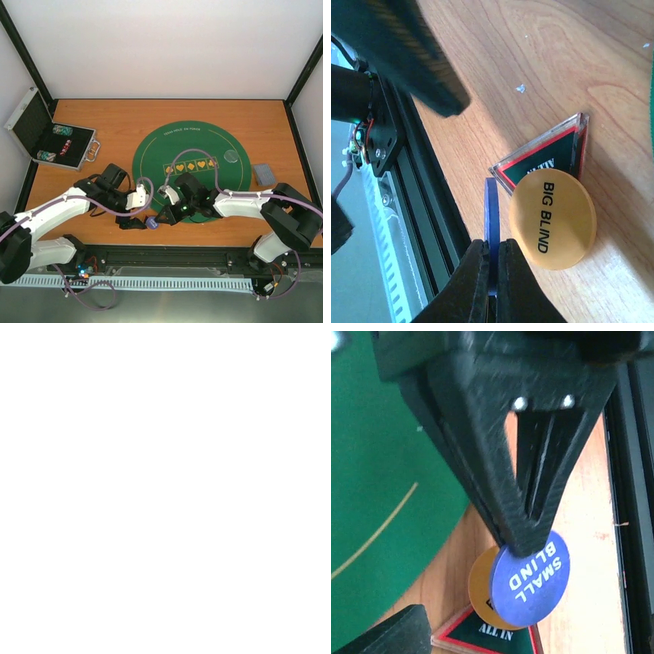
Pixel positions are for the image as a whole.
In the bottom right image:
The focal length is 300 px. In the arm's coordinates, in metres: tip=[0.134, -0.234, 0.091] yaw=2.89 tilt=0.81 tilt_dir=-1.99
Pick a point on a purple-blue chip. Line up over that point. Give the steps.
Purple-blue chip: at (530, 575)
Spot straight below the gripper: (523, 624)
Gap right in the picture ≈ 0.002 m
Gap up in the picture ≈ 0.021 m
Picture right, in the arm's axes = (cos(yaw), sin(yaw)) = (cos(2.89), sin(2.89)) = (-0.969, 0.249)
Picture up, in the arm's axes = (-sin(yaw), cos(yaw)) = (-0.249, -0.969)
Move = gap right × picture right + gap up × picture up = 0.002 × (-0.969, 0.249) + 0.021 × (-0.249, -0.969) = (-0.007, -0.020) m
New position = tip + move = (0.134, -0.234) + (-0.007, -0.020) = (0.127, -0.254) m
Length of the move = √((-0.007)² + (-0.020)²) = 0.021 m
Already lined up (within 0.02 m)? 0.021 ≥ 0.02, so no
